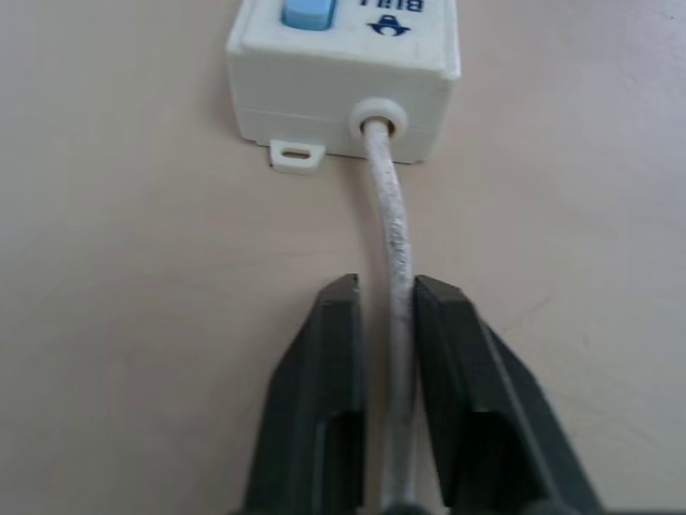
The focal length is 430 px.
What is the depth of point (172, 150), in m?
0.125
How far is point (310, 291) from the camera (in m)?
0.105
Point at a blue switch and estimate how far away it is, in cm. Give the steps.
Position in the image: (306, 15)
Opposite edges: (283, 15), (332, 15)
Size in the image = 332 - 283 = 49 px
True size ≈ 1.2 cm
Depth = focal length × true size / size in the image = 430 × 1.2 / 49 = 10.5 cm
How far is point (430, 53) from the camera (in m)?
0.102
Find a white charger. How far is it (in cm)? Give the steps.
Position in the image: (319, 67)
Opposite edges: (230, 86), (453, 86)
Size in the image = 453 - 230 = 223 px
True size ≈ 5.6 cm
Depth = focal length × true size / size in the image = 430 × 5.6 / 223 = 10.8 cm
